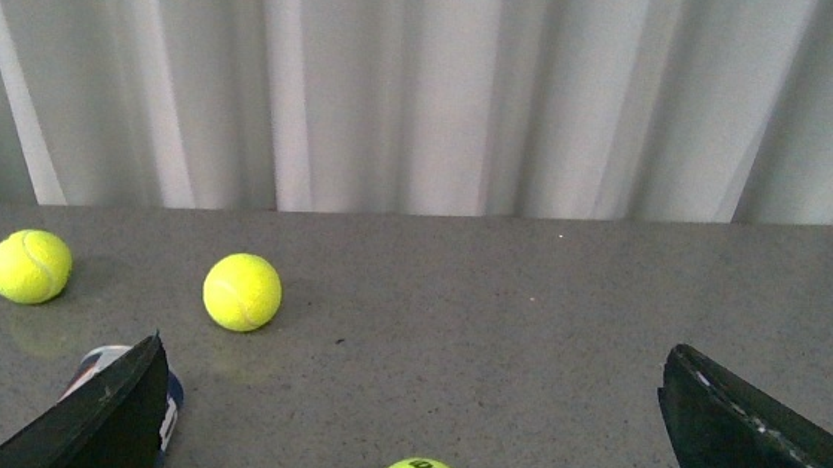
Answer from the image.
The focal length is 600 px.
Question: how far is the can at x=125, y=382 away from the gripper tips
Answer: Roughly 4.4 cm

